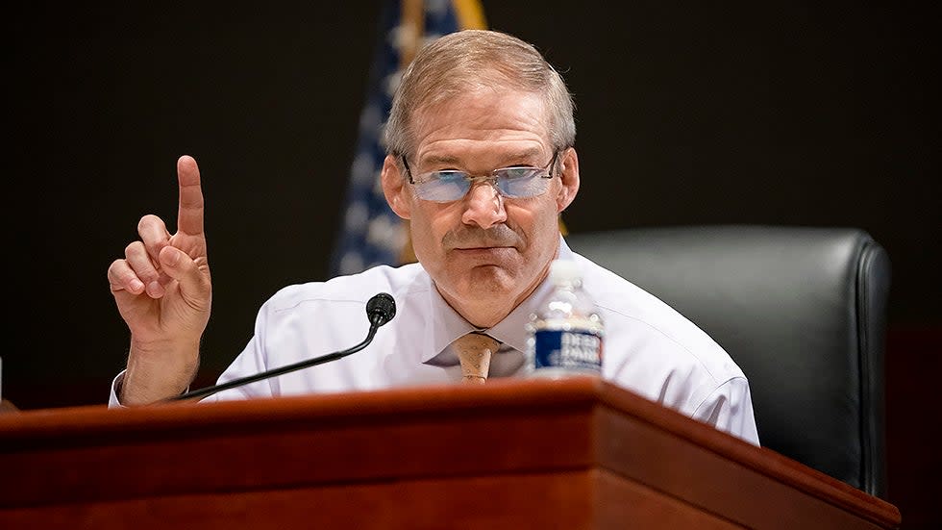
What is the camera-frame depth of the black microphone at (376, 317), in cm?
476.2
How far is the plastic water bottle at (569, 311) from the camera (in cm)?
453.2
